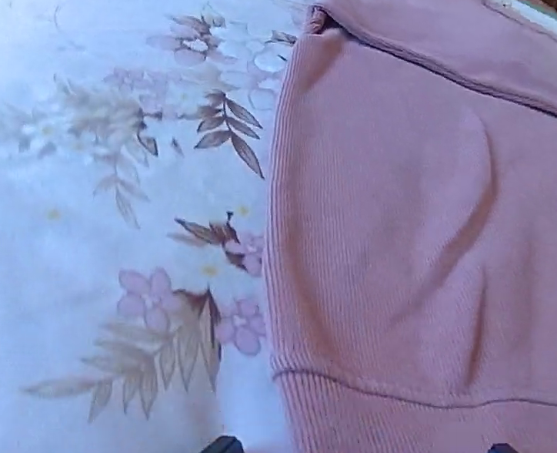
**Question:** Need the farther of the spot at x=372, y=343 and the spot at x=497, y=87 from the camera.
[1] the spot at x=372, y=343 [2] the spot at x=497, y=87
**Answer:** 2

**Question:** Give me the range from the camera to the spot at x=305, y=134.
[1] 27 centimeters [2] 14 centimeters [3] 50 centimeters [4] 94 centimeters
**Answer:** 1

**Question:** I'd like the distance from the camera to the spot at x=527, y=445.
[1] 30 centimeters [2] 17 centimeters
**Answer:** 2

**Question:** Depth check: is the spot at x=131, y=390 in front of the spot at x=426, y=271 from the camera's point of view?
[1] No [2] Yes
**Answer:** 2

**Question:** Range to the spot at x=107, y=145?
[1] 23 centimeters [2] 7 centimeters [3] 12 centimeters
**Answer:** 1

